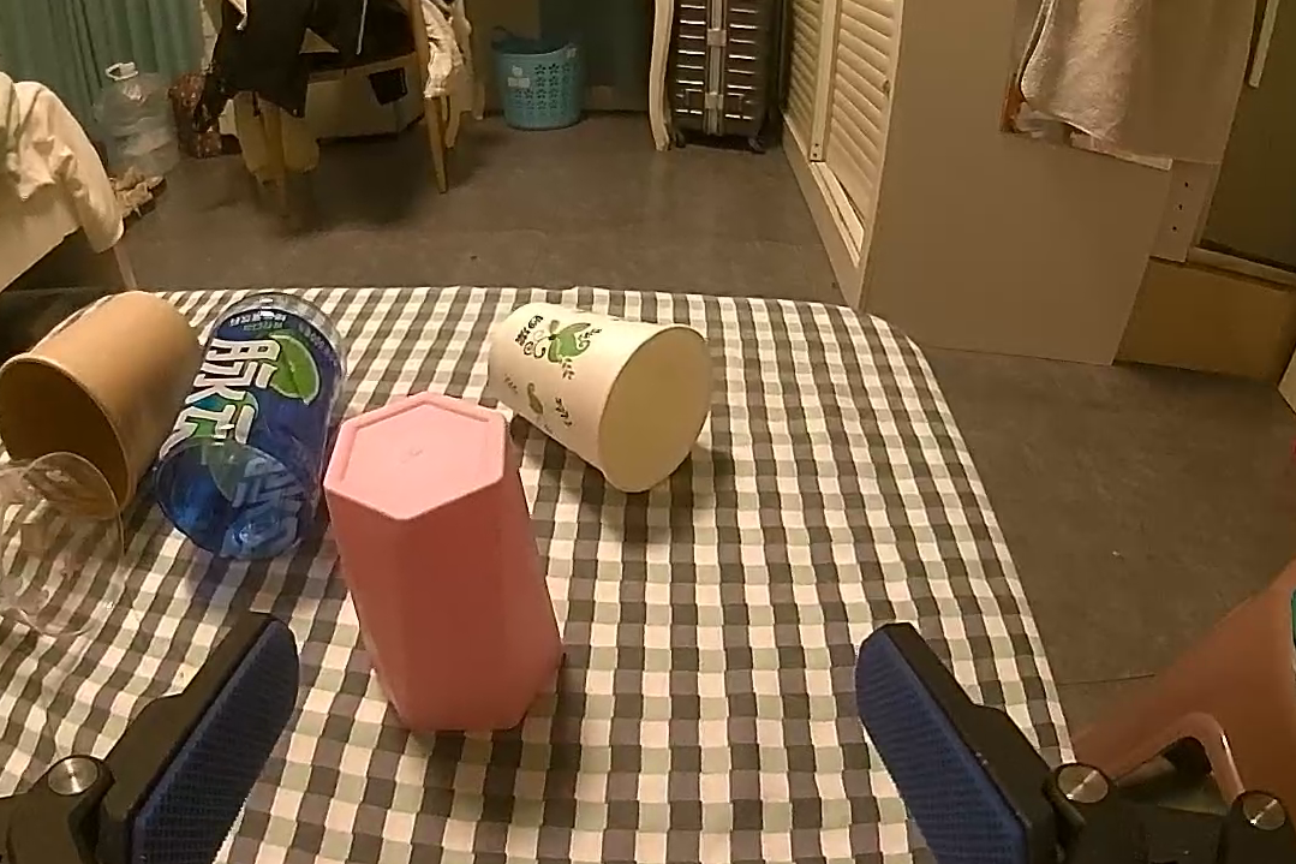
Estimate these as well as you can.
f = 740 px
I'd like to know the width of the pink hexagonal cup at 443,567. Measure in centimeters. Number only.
5.4
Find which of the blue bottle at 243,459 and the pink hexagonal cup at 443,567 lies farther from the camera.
blue bottle
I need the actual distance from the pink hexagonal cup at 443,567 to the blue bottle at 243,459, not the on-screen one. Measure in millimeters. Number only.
112
